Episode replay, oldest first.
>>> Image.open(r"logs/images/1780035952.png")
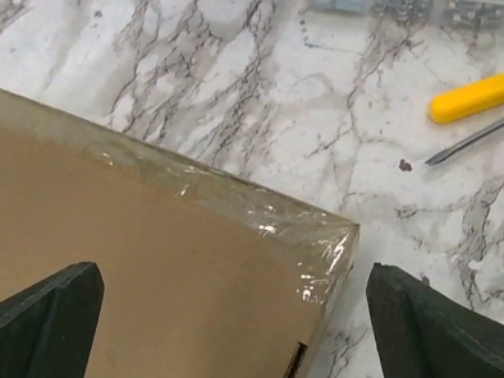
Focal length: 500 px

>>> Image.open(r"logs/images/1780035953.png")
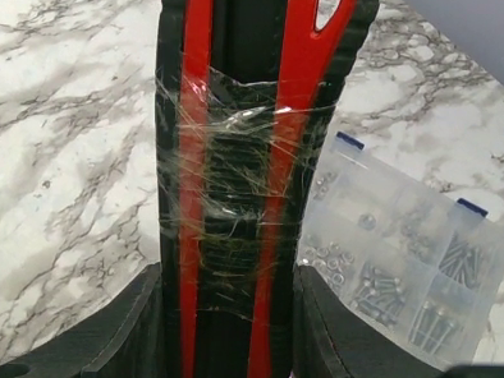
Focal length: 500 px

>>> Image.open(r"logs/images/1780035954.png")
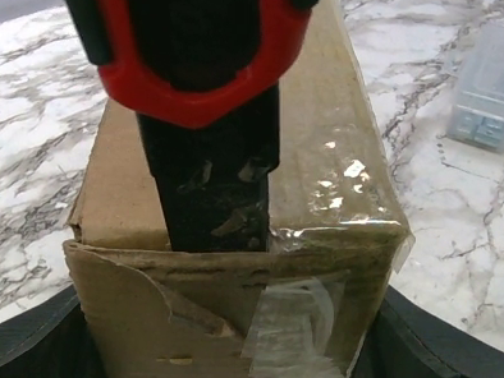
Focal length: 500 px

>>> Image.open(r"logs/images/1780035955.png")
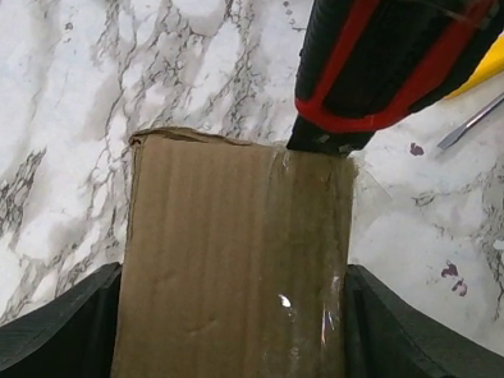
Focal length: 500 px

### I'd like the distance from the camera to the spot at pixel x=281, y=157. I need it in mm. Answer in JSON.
{"estimate_mm": 138}

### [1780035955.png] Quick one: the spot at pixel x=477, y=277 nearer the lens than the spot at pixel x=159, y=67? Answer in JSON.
{"estimate": true}

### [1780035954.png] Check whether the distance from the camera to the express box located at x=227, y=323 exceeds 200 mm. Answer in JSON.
{"estimate": false}

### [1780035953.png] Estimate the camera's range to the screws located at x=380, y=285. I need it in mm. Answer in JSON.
{"estimate_mm": 380}

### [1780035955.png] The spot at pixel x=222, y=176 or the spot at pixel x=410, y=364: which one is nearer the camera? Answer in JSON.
{"estimate": "spot at pixel x=410, y=364"}

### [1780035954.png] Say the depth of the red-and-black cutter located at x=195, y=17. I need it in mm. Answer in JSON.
{"estimate_mm": 66}

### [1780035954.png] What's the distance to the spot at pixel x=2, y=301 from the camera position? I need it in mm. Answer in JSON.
{"estimate_mm": 290}

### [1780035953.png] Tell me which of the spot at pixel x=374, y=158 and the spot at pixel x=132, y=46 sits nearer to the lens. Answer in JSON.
{"estimate": "spot at pixel x=374, y=158"}

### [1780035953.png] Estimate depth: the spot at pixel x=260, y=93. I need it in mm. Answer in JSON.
{"estimate_mm": 96}

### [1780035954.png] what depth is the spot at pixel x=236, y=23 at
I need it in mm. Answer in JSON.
{"estimate_mm": 67}

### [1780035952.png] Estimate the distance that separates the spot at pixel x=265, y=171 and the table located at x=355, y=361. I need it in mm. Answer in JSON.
{"estimate_mm": 133}

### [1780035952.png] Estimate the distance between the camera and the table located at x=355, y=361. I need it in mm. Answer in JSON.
{"estimate_mm": 274}

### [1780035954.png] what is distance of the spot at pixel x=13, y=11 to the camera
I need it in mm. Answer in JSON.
{"estimate_mm": 572}

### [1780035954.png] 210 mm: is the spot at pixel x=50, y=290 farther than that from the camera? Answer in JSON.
{"estimate": true}

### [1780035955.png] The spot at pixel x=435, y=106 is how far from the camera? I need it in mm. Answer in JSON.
{"estimate_mm": 327}

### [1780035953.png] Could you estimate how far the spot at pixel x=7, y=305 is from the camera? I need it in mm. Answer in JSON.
{"estimate_mm": 378}

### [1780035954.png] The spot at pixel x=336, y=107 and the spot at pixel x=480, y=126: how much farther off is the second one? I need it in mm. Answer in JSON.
{"estimate_mm": 273}

